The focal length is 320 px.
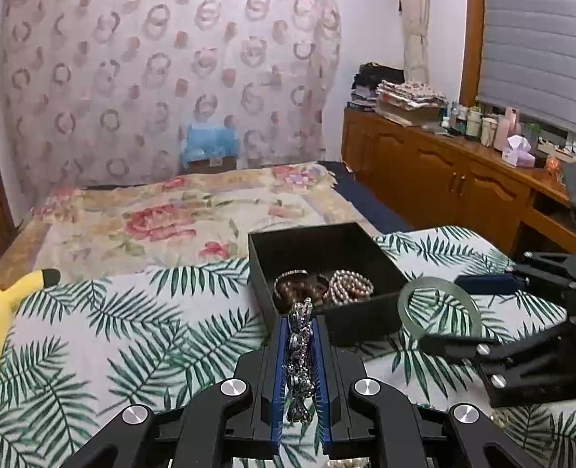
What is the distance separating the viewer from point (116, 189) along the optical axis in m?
1.286

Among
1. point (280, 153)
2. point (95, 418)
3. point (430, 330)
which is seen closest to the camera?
point (95, 418)

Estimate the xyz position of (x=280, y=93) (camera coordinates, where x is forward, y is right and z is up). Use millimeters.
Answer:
(2012, -58, 946)

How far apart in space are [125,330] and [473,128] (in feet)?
6.240

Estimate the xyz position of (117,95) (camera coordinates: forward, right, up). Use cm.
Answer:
(165.0, -106.5, 86.4)

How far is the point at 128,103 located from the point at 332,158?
1.528 m

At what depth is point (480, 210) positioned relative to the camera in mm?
1272

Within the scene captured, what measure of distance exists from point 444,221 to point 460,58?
3.600ft

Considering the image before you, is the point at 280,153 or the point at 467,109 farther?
the point at 280,153

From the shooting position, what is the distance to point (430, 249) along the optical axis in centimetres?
43.1

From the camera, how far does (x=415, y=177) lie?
5.493 feet

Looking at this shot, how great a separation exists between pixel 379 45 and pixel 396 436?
2.554 m

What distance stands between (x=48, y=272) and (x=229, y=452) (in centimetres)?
73.6

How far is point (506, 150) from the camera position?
3.798 feet

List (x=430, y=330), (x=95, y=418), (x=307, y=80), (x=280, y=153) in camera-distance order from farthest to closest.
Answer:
(x=280, y=153) > (x=307, y=80) > (x=430, y=330) > (x=95, y=418)

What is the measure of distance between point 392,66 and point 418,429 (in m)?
2.566

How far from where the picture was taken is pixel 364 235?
0.352 m

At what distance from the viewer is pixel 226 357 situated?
0.266 m

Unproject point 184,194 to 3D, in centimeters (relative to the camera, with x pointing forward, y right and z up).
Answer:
(126.6, -42.6, 16.4)

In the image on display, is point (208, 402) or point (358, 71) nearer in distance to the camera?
point (208, 402)

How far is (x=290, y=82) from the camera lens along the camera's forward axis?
1988 mm

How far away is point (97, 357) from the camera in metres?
0.246

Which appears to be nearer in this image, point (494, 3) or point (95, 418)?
point (95, 418)
